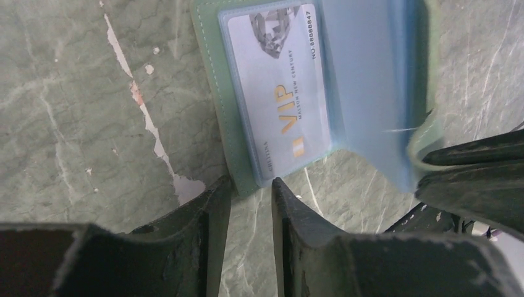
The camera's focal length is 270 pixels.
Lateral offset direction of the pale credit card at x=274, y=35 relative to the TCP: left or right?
Right

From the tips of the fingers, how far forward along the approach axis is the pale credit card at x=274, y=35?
Approx. 52 millimeters

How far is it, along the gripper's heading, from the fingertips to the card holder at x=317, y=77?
Approx. 53 millimeters

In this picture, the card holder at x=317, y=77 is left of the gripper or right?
Right

